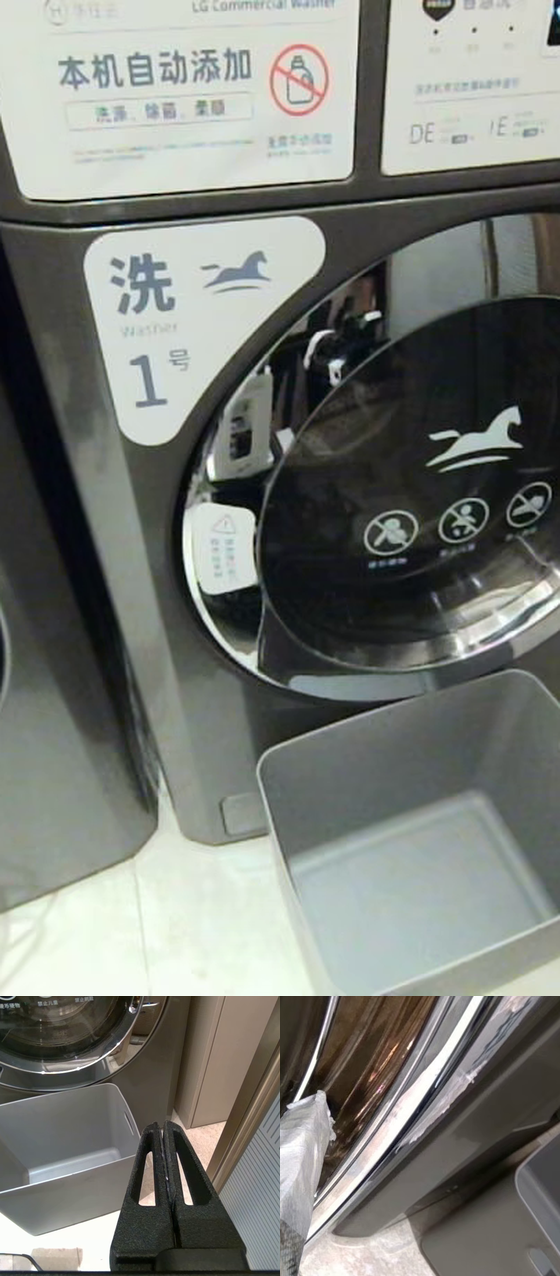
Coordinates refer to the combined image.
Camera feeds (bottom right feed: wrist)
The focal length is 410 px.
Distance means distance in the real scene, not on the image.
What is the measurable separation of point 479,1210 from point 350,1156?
0.434 m

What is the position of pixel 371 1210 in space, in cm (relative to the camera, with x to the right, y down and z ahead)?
(-6.4, 9.7, 54.1)

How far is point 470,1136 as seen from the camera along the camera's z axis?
0.368 meters

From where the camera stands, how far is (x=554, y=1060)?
0.284 metres

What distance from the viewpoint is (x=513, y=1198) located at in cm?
48.3

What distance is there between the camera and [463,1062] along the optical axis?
10.6cm

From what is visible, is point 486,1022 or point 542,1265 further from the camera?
point 542,1265

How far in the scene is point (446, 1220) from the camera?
2.123 ft

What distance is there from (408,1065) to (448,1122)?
0.789 feet

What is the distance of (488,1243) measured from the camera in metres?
0.551

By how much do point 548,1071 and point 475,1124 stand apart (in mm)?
81

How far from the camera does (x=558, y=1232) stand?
86.8 centimetres

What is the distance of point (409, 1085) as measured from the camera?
11.3cm

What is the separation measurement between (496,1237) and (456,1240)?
93mm

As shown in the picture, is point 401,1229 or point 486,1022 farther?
point 401,1229

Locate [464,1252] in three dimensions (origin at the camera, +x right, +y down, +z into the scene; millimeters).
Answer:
(64, 169, 601)
